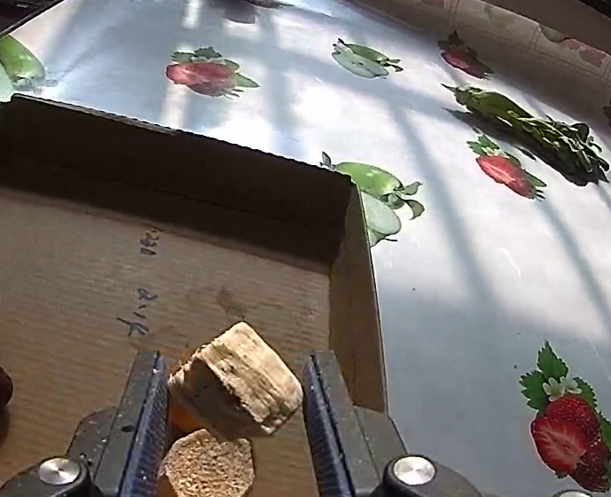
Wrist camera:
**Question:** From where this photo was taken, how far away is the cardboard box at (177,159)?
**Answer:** 28.4 cm

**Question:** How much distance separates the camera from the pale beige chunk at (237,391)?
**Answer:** 11.3 cm

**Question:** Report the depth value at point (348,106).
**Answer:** 44.6 cm

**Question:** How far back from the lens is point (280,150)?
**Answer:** 36.3 cm

